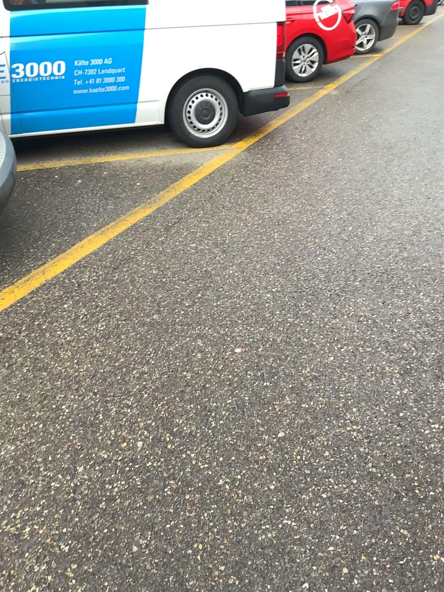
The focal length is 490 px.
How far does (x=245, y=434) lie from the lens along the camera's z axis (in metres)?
1.85

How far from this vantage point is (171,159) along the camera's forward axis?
14.8ft

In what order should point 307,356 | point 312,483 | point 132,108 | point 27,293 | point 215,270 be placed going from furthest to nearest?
point 132,108
point 215,270
point 27,293
point 307,356
point 312,483

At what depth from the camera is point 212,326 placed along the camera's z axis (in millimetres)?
2418

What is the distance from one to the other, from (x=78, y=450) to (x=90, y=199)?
2421 millimetres

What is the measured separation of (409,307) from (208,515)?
4.96 ft

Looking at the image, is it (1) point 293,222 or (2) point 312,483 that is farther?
(1) point 293,222

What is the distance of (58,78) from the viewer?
4.08 metres

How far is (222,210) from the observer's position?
359 cm

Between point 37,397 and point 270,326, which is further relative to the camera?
point 270,326

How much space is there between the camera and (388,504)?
1.60 metres

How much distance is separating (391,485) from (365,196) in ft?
8.29

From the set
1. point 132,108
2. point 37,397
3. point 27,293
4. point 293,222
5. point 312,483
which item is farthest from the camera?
point 132,108

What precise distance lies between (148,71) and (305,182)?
169cm

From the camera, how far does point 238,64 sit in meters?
4.53

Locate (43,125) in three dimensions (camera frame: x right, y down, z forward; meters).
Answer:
(-1.52, -1.41, 4.21)

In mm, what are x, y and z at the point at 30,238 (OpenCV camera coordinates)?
(-1253, -337, 3225)

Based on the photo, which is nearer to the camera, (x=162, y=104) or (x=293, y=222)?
(x=293, y=222)

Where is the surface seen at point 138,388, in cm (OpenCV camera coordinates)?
(-34, 41, 206)

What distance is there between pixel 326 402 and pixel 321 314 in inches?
24.1

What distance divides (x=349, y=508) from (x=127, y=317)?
1.39 meters

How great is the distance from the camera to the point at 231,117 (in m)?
4.75

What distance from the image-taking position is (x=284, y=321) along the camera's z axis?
244 cm
